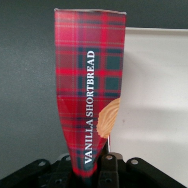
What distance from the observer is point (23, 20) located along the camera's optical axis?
0.216 metres

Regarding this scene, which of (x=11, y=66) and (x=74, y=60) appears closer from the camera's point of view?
(x=74, y=60)

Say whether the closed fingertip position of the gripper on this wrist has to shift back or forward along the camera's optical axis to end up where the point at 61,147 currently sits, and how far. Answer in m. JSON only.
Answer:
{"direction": "forward", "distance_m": 0.057}

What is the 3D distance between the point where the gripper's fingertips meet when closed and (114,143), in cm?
6.8

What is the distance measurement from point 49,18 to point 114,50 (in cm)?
17.2

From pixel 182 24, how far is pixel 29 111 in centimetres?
25.4

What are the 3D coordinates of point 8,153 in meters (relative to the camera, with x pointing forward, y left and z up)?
(0.221, 0.121, -0.084)

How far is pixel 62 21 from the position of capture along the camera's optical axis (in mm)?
80

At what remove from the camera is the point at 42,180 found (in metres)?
0.105

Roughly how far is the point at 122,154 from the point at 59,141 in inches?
3.73

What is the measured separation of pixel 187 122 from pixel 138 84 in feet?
0.310

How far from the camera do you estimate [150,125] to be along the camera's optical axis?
21.8cm

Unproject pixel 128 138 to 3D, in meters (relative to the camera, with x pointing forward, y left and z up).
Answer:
(0.219, -0.052, -0.065)

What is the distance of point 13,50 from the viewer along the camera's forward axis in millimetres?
217

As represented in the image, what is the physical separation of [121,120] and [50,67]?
0.126m

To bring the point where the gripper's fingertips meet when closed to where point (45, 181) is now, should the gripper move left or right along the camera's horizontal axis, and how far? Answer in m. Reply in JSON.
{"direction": "left", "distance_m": 0.030}

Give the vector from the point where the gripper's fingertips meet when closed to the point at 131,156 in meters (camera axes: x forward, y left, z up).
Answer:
(0.056, -0.058, -0.037)

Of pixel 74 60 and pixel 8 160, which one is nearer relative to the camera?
pixel 74 60

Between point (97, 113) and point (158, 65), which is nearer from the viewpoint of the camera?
point (97, 113)

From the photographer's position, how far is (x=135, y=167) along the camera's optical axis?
10.0 cm

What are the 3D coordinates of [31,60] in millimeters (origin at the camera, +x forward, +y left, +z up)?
(217, 87, 47)

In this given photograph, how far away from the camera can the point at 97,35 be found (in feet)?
0.267

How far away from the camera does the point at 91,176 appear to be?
0.319ft

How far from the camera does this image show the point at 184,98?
217 millimetres

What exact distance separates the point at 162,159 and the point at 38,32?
0.255 m
